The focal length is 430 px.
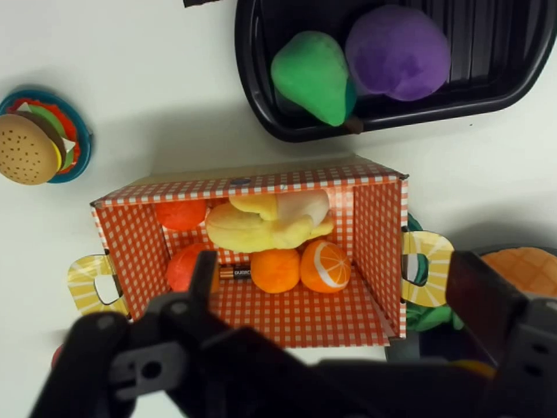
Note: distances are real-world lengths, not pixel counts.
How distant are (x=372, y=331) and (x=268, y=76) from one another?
0.27m

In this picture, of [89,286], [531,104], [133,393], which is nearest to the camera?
[133,393]

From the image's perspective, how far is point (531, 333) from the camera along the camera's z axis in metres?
0.10

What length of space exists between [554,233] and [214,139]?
38.2 cm

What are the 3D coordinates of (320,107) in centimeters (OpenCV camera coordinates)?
(3.5, -8.5, 36.2)

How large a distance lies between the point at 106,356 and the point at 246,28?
326 mm

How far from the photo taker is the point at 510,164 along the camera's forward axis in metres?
0.45

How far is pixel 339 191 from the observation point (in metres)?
0.45

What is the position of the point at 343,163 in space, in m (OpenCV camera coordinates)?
(0.061, -0.043, 0.410)

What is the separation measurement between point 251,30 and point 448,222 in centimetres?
29.2

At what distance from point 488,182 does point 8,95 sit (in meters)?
0.50

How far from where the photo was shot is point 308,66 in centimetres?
34.1

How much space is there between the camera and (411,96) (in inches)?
13.99

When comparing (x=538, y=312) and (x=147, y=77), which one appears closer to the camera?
(x=538, y=312)

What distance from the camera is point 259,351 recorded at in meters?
0.09

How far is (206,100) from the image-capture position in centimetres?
41.5

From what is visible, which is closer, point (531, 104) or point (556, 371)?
point (556, 371)

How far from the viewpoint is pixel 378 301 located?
1.488ft

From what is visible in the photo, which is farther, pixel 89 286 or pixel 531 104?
pixel 531 104

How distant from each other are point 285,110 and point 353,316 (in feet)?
0.72

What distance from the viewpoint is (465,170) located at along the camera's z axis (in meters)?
0.45

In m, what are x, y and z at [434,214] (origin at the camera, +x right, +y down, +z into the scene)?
(0.169, 0.006, 0.475)

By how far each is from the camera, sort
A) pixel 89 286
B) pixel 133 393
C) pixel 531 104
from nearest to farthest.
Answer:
1. pixel 133 393
2. pixel 89 286
3. pixel 531 104
